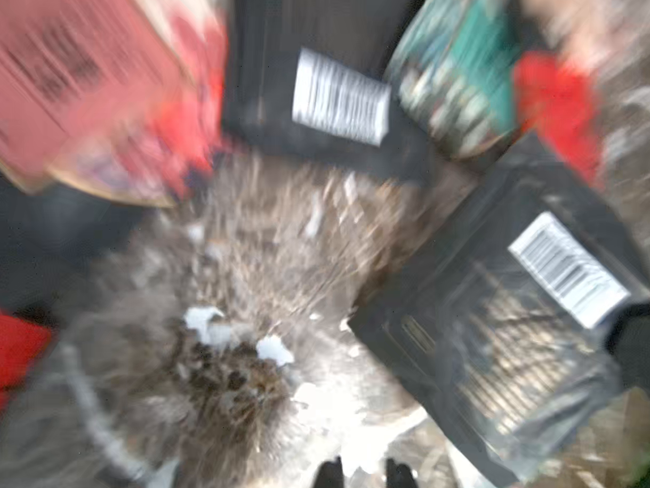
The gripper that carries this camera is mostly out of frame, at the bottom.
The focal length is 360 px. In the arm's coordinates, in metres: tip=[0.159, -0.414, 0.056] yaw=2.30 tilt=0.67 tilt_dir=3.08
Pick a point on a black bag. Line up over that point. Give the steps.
Black bag: pixel (321, 20)
Where the gripper would land: (320, 424)
Gap right in the image ~ -0.002 m
Gap up in the image ~ 0.130 m
Image right, in the arm's axes = (cos(yaw), sin(yaw)) = (cos(2.30), sin(2.30)) = (-0.666, 0.746)
Image up, in the arm's axes = (-sin(yaw), cos(yaw)) = (-0.746, -0.666)
Move = gap right * image right + gap up * image up = -0.002 * (-0.666, 0.746) + 0.130 * (-0.746, -0.666) = (-0.096, -0.088) m
New position = tip + move = (0.159, -0.414) + (-0.096, -0.088) = (0.063, -0.502) m
Length of the move = sqrt((-0.096)**2 + (-0.088)**2) = 0.130 m
Lined up to begin with (within 0.02 m)? 0.130 >= 0.02, so no
